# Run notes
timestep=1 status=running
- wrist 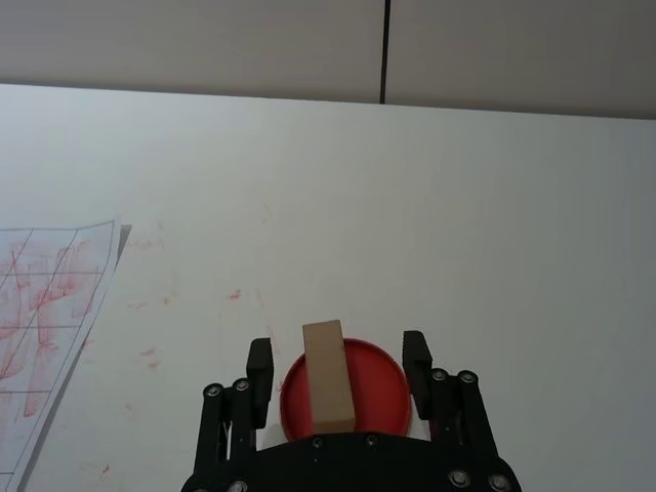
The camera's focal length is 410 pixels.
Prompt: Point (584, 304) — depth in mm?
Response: about 242 millimetres

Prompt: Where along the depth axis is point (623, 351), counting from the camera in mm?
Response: about 223 millimetres

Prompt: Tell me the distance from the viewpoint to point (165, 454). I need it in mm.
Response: about 196 millimetres

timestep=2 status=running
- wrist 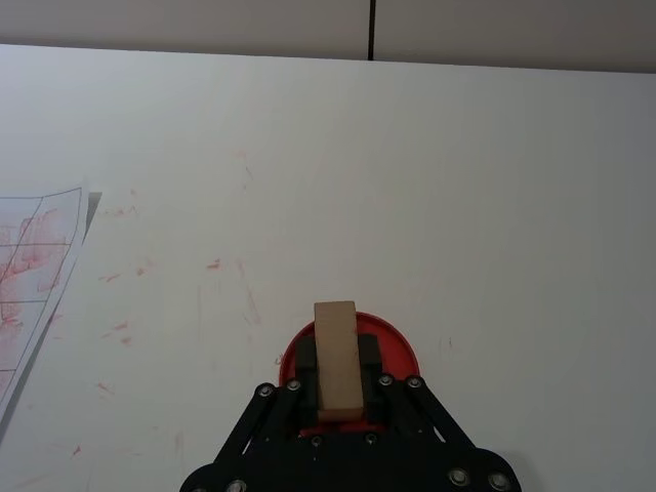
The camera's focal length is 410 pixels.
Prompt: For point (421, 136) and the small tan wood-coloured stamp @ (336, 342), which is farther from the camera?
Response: point (421, 136)

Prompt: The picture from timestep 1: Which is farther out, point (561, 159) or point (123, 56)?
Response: point (123, 56)

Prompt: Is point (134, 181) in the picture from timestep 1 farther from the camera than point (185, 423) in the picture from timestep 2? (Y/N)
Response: Y

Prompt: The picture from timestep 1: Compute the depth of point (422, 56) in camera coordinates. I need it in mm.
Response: about 332 millimetres

